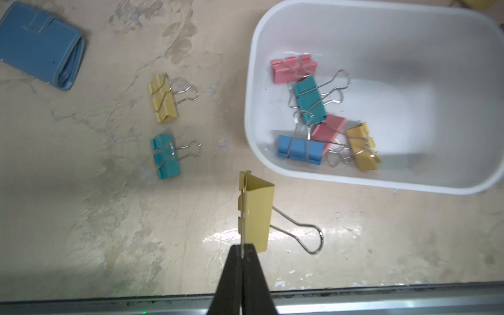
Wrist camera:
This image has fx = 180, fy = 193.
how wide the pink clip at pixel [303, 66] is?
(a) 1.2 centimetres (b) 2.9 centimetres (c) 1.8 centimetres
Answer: b
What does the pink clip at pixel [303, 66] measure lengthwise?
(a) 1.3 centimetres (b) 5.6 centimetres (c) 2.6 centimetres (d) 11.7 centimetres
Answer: b
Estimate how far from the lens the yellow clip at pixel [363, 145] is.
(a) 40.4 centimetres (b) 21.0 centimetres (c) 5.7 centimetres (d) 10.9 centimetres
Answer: b
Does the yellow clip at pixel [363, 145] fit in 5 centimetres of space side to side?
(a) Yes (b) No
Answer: a
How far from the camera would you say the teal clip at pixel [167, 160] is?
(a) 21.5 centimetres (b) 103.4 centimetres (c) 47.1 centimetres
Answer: a
